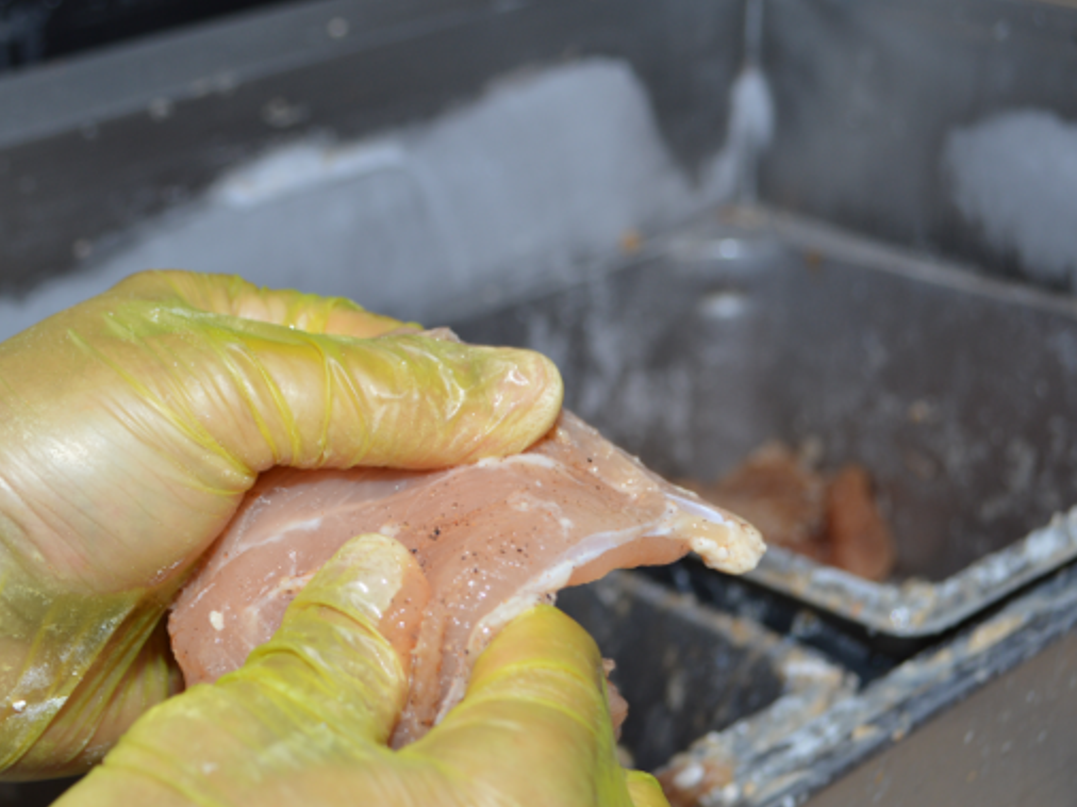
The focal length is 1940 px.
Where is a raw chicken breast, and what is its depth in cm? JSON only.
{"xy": [456, 550], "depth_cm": 45.2}
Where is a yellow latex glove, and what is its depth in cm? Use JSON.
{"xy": [120, 497], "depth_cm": 45.0}
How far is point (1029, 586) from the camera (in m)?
0.597
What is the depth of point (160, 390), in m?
0.447
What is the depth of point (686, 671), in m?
0.631
